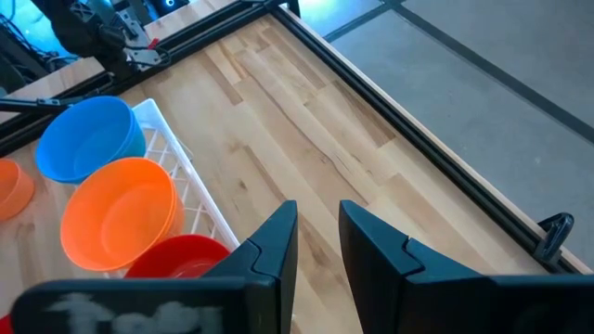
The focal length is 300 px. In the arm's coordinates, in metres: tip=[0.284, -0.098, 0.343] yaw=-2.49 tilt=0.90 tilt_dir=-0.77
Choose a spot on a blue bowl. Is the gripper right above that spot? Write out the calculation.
Blue bowl: pixel (94, 135)
Where the gripper would land: (349, 306)
Error right in the picture ≈ -0.317 m
Error up in the picture ≈ 0.196 m
Picture right, in the arm's axes = (cos(yaw), sin(yaw)) = (cos(-2.49), sin(-2.49)) = (-0.795, -0.606)
Picture up, in the arm's axes = (-sin(yaw), cos(yaw)) = (0.606, -0.795)
Move = error right × picture right + error up × picture up = -0.317 × (-0.795, -0.606) + 0.196 × (0.606, -0.795) = (0.371, 0.036) m
Goal = tip + move = (0.284, -0.098) + (0.371, 0.036) = (0.655, -0.062) m
Distance to move = √(0.371² + 0.036²) = 0.373 m
Lined up (within 0.02 m)? 0.373 ≥ 0.02, so no
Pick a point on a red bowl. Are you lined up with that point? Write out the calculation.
Red bowl: pixel (184, 256)
Where the gripper would land: (349, 306)
Error right in the picture ≈ -0.153 m
Error up in the picture ≈ 0.032 m
Picture right, in the arm's axes = (cos(yaw), sin(yaw)) = (cos(-2.49), sin(-2.49)) = (-0.795, -0.606)
Picture up, in the arm's axes = (-sin(yaw), cos(yaw)) = (0.606, -0.795)
Move = error right × picture right + error up × picture up = -0.153 × (-0.795, -0.606) + 0.032 × (0.606, -0.795) = (0.141, 0.067) m
Goal = tip + move = (0.284, -0.098) + (0.141, 0.067) = (0.425, -0.031) m
Distance to move = √(0.141² + 0.067²) = 0.156 m
Lined up (within 0.02 m)? 0.156 ≥ 0.02, so no
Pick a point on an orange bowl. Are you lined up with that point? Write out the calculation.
Orange bowl: pixel (124, 208)
Where the gripper would land: (349, 306)
Error right in the picture ≈ -0.244 m
Error up in the picture ≈ 0.092 m
Picture right, in the arm's axes = (cos(yaw), sin(yaw)) = (cos(-2.49), sin(-2.49)) = (-0.795, -0.606)
Picture up, in the arm's axes = (-sin(yaw), cos(yaw)) = (0.606, -0.795)
Move = error right × picture right + error up × picture up = -0.244 × (-0.795, -0.606) + 0.092 × (0.606, -0.795) = (0.250, 0.075) m
Goal = tip + move = (0.284, -0.098) + (0.250, 0.075) = (0.534, -0.023) m
Distance to move = √(0.250² + 0.075²) = 0.261 m
Lined up (within 0.02 m)? 0.261 ≥ 0.02, so no
